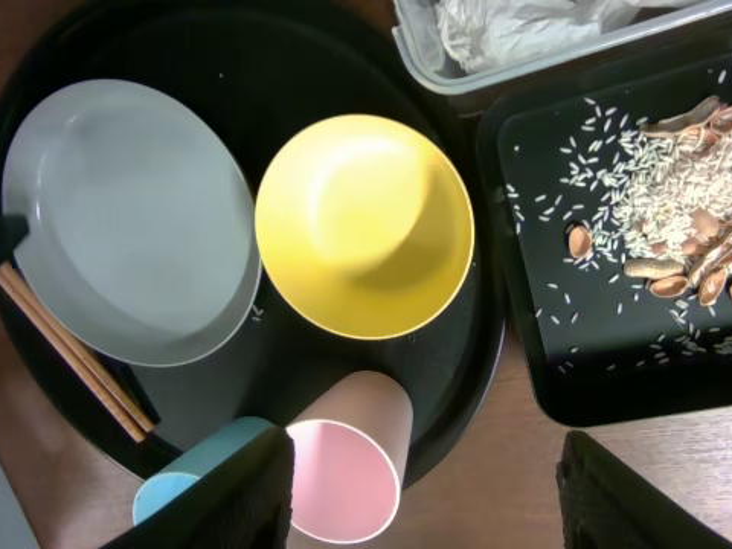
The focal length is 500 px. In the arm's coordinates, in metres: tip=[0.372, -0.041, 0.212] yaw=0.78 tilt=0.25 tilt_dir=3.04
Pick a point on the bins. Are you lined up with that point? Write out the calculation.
Bins: at (452, 400)
Where the gripper would land: (481, 251)
Offset right in the image ≈ -0.016 m
Offset up in the image ≈ -0.101 m
Image right, in the arm's axes = (cos(yaw), sin(yaw)) = (cos(0.78), sin(0.78)) = (0.711, 0.703)
Image up, in the arm's axes = (-sin(yaw), cos(yaw)) = (-0.703, 0.711)
Move = offset right × image right + offset up × image up = -0.016 × (0.711, 0.703) + (-0.101) × (-0.703, 0.711) = (0.060, -0.083) m
New position = tip + move = (0.372, -0.041) + (0.060, -0.083) = (0.432, -0.124) m
Length of the move = √(0.060² + (-0.083)²) = 0.102 m
Lined up (within 0.02 m)? 0.102 ≥ 0.02, so no
